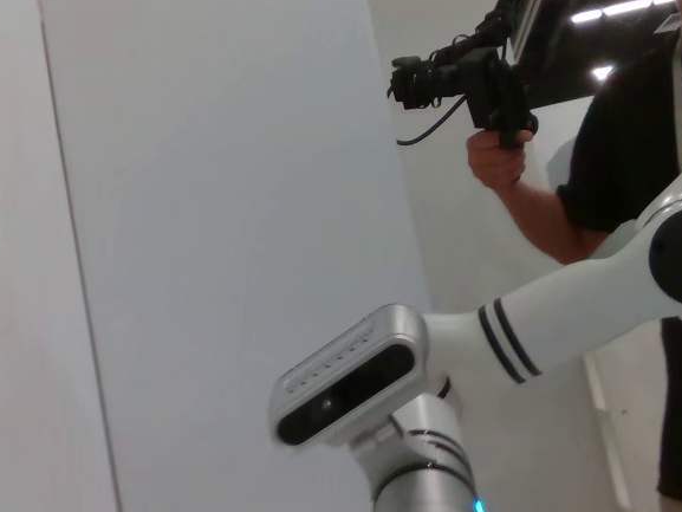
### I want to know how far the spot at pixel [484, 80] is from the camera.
784 millimeters

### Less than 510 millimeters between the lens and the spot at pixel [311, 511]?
No

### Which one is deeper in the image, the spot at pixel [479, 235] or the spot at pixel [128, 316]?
The spot at pixel [479, 235]

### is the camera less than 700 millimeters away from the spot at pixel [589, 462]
No

